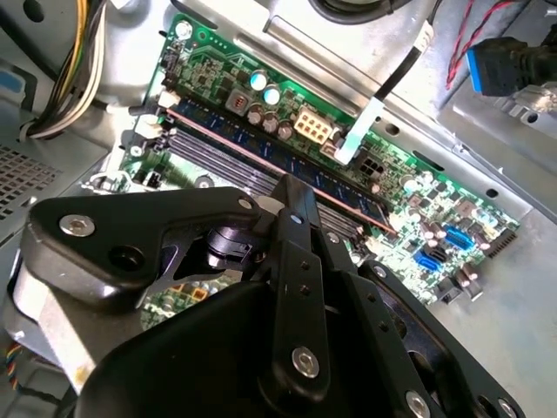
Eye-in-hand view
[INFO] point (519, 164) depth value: 14 cm
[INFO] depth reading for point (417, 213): 22 cm
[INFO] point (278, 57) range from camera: 18 cm
